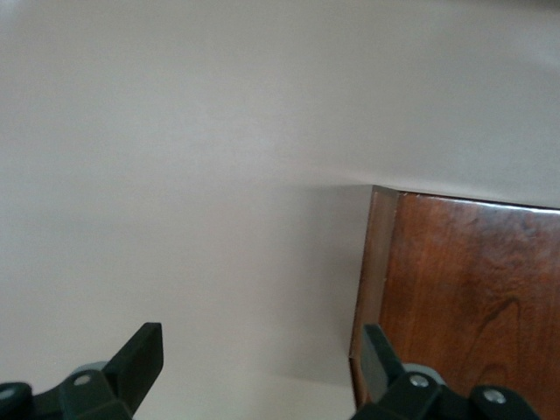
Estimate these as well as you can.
How far is the box seen at (464, 297) located from the spot at (394, 42) (cm)? 44.1 centimetres
Depth estimate for the box seen at (464, 297), please. [cm] 42.0 centimetres
What is the depth value of the spot at (304, 248) (cm)? 65.2 centimetres
